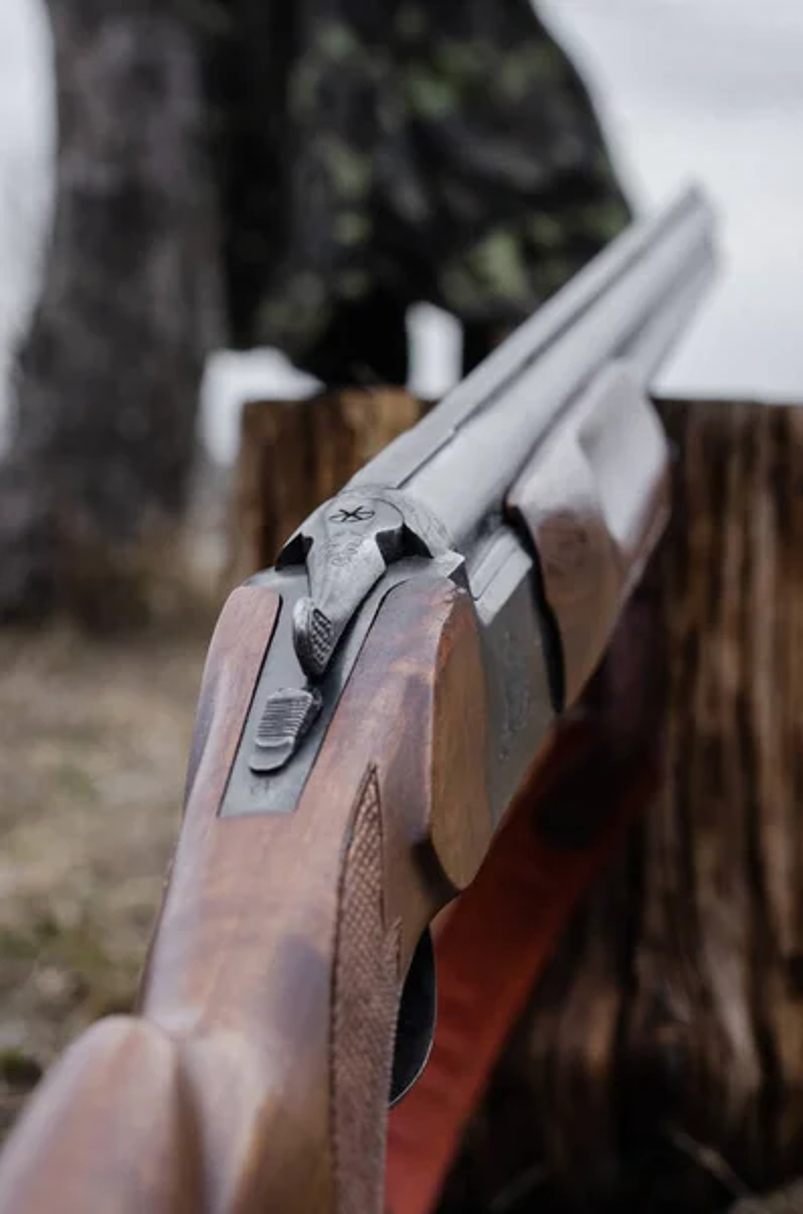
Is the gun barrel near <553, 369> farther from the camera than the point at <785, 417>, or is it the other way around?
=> point at <785, 417>
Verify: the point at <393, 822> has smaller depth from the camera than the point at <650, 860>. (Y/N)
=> Y
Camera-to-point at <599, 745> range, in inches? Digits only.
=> 33.2
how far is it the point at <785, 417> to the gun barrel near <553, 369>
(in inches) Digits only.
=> 7.2
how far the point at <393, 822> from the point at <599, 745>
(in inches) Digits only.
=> 14.6
